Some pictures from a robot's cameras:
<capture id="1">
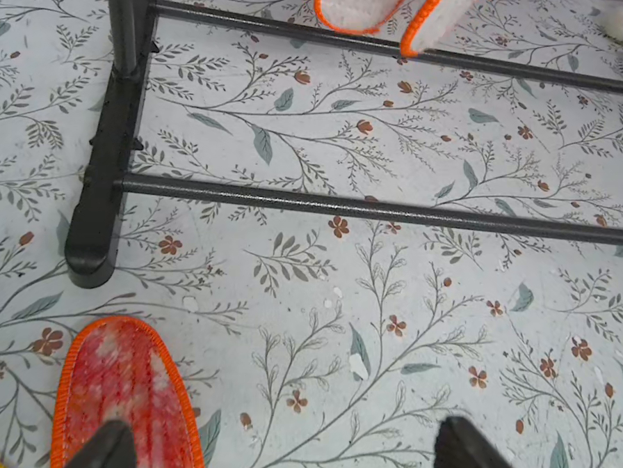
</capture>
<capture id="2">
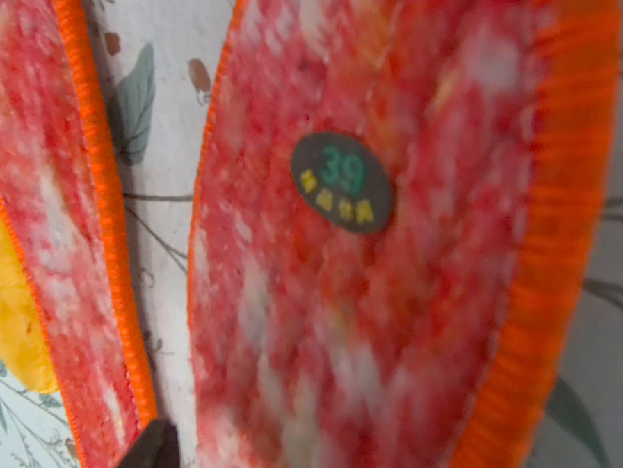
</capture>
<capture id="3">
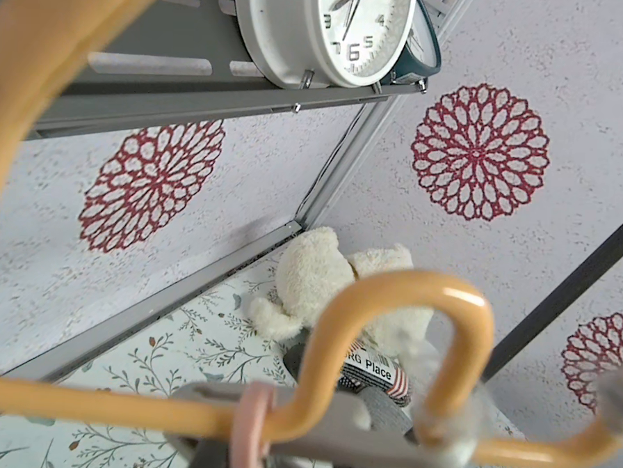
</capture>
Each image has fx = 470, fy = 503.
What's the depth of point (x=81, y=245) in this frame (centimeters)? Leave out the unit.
38.5

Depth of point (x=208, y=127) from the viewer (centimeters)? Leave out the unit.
43.3

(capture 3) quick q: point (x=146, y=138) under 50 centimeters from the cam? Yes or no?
Yes.

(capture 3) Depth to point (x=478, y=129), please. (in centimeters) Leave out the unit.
77.1

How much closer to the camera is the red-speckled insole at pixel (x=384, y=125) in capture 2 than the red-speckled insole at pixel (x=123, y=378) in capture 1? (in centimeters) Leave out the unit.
20.9

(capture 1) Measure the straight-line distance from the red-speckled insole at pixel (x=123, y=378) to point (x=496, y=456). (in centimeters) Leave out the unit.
23.8

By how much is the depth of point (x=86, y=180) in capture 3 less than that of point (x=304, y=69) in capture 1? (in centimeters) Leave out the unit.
8.5

